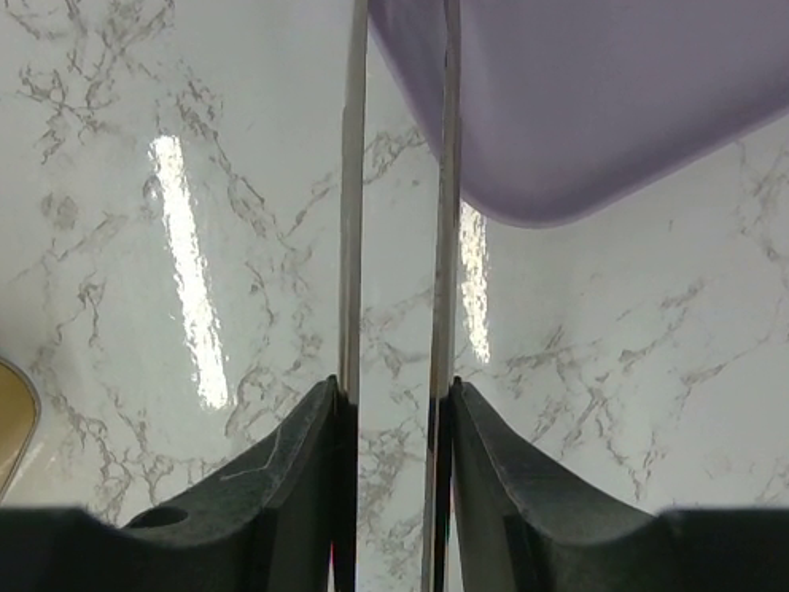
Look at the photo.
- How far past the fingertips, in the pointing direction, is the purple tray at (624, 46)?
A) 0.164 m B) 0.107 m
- B) 0.107 m
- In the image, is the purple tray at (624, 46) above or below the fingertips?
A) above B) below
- A) above
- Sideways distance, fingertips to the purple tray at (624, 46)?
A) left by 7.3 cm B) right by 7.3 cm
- B) right by 7.3 cm
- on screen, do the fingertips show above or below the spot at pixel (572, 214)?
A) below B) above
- A) below
